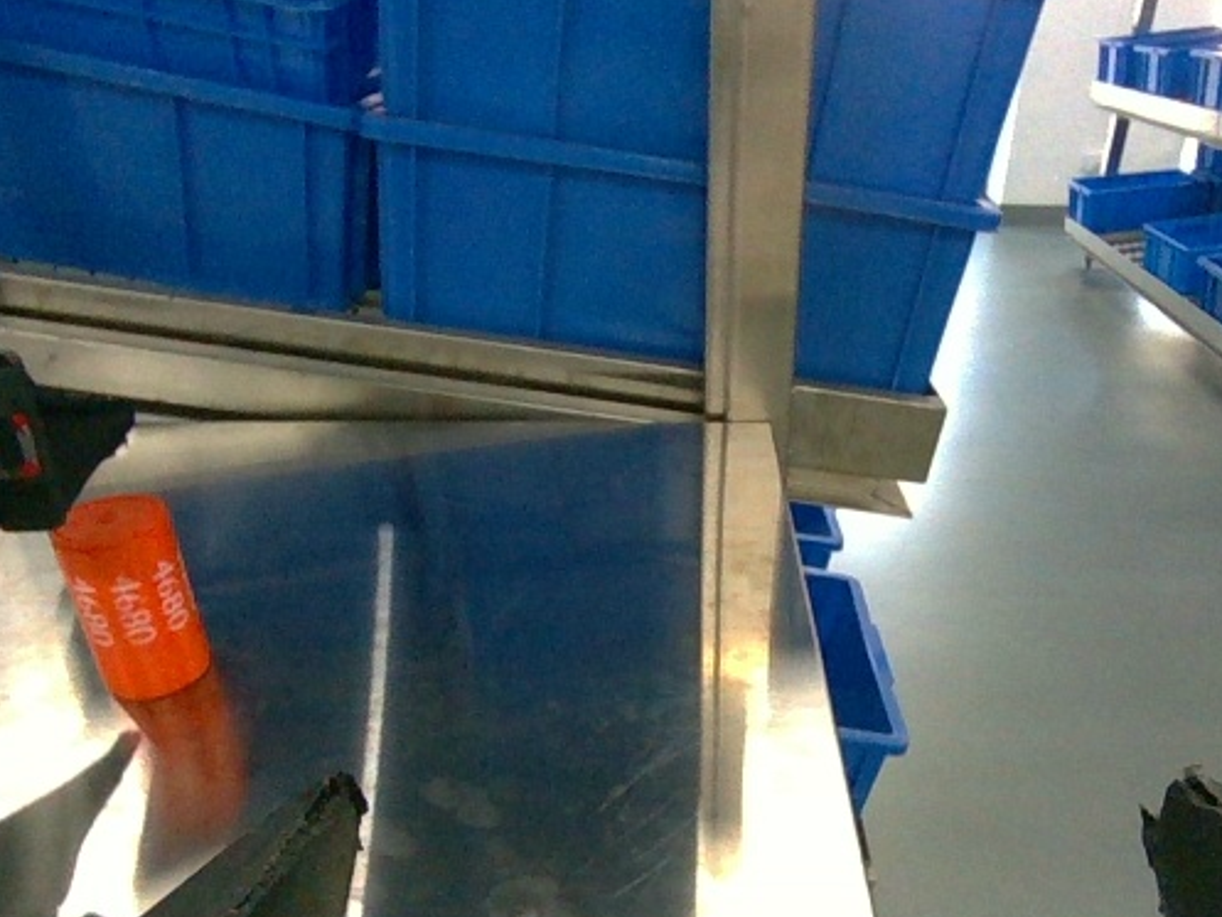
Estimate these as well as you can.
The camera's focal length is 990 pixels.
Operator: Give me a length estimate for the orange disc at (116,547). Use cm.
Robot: Roughly 9.0 cm
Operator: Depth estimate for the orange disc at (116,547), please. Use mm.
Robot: Roughly 410 mm
